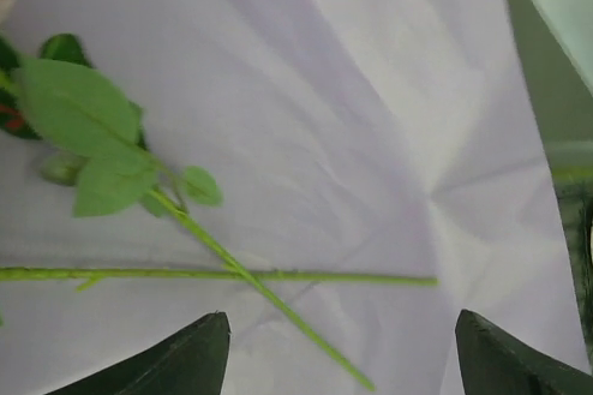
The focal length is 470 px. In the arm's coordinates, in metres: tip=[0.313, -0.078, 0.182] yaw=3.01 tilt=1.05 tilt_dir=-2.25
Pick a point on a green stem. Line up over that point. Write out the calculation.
Green stem: pixel (180, 216)
Going straight down, the gripper lands at: (153, 287)
Error right in the image ≈ 0.014 m
Error up in the image ≈ 0.042 m
Image right, in the arm's axes = (cos(yaw), sin(yaw)) = (cos(3.01), sin(3.01)) = (-0.991, 0.131)
Image up, in the arm's axes = (-sin(yaw), cos(yaw)) = (-0.131, -0.991)
Move = error right × image right + error up × image up = 0.014 × (-0.991, 0.131) + 0.042 × (-0.131, -0.991) = (-0.019, -0.040) m
Target = tip + move = (0.313, -0.078) + (-0.019, -0.040) = (0.294, -0.118) m
Length of the move = √((-0.019)² + (-0.040)²) = 0.044 m
Already lined up (within 0.02 m)? 0.044 ≥ 0.02, so no
